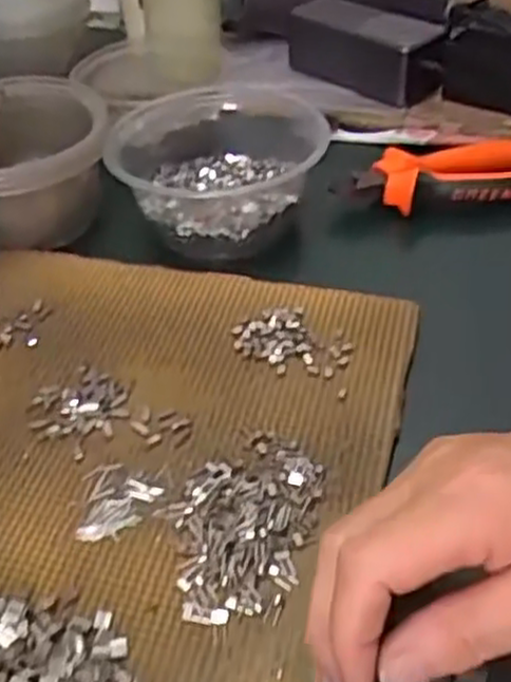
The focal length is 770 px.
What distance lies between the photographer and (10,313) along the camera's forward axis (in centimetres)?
43.7

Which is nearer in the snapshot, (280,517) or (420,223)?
(280,517)

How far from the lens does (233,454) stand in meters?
0.358

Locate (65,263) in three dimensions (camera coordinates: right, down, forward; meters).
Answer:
(-0.117, -0.048, 0.474)

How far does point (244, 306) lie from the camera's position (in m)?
0.431

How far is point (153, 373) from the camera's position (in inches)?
15.73

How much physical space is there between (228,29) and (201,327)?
0.405 meters

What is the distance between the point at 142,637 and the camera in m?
0.296

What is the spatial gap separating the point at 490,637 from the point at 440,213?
330 mm

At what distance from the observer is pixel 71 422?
37.5cm

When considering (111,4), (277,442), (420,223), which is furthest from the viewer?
(111,4)

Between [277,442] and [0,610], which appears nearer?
[0,610]

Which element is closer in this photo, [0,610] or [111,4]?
[0,610]

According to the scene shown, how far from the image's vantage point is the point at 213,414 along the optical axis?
1.235 feet

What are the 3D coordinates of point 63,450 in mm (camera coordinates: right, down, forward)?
(-90, 51, 364)

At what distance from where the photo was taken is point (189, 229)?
46.2 cm

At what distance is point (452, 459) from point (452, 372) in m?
0.326

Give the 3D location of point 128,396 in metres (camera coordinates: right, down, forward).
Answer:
(-0.064, 0.028, 0.387)

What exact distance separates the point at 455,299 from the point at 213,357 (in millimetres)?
217

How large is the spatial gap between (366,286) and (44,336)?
23.4 centimetres

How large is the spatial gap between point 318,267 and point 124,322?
168 millimetres

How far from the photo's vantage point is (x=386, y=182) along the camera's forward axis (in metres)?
0.502

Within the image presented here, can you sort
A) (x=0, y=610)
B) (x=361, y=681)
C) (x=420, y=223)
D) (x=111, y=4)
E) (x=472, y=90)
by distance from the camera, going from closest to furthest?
(x=361, y=681)
(x=0, y=610)
(x=420, y=223)
(x=472, y=90)
(x=111, y=4)
